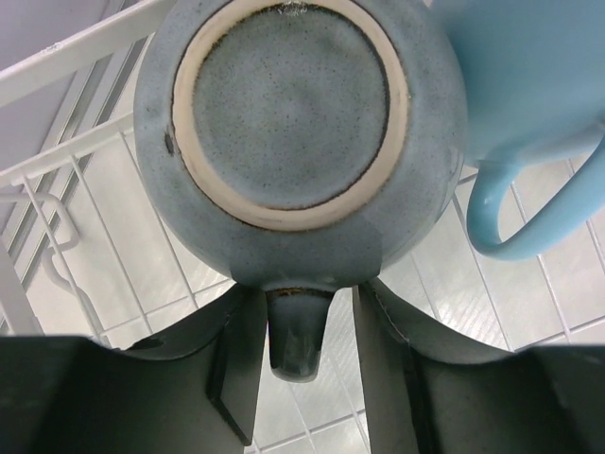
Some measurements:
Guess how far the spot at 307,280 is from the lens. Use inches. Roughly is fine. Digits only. 4
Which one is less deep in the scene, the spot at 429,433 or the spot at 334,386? spot at 429,433
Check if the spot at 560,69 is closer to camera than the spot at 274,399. yes
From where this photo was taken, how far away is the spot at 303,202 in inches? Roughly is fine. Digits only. 3
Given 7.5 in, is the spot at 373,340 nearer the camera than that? yes
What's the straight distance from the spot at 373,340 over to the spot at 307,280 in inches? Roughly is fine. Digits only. 1
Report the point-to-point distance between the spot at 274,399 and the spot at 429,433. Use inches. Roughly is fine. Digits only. 7
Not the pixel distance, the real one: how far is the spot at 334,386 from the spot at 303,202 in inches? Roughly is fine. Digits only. 7
